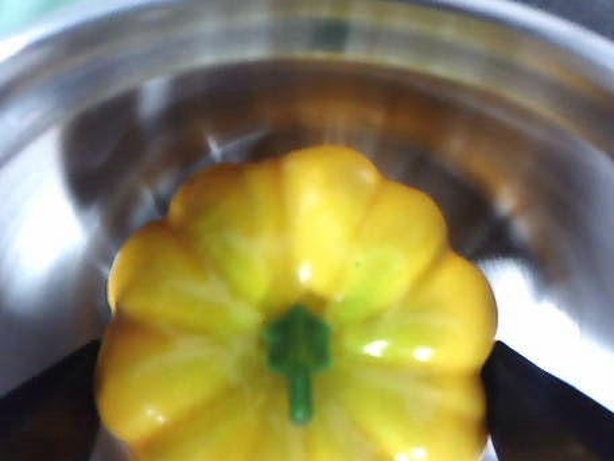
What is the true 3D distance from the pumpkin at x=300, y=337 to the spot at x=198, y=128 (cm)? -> 6.8 centimeters.
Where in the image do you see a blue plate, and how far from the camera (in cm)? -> Can't see any blue plate.
